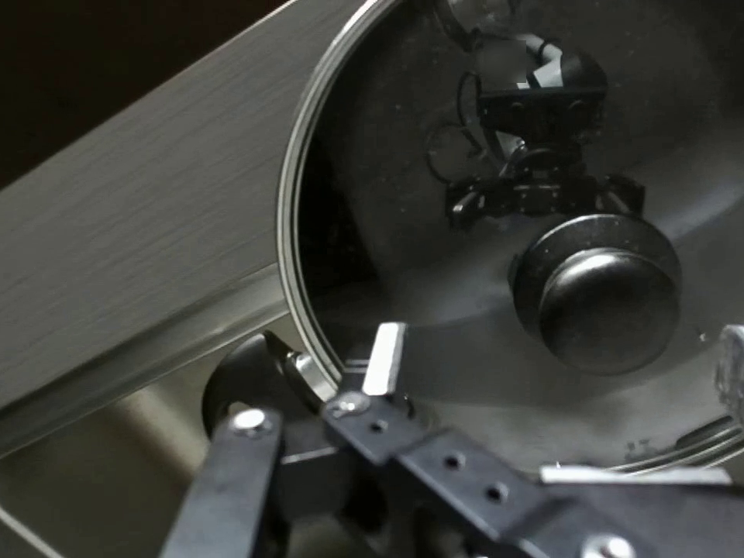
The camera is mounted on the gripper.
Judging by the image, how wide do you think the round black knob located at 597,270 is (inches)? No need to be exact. 2 inches
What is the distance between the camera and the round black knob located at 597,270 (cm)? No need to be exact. 18 centimetres
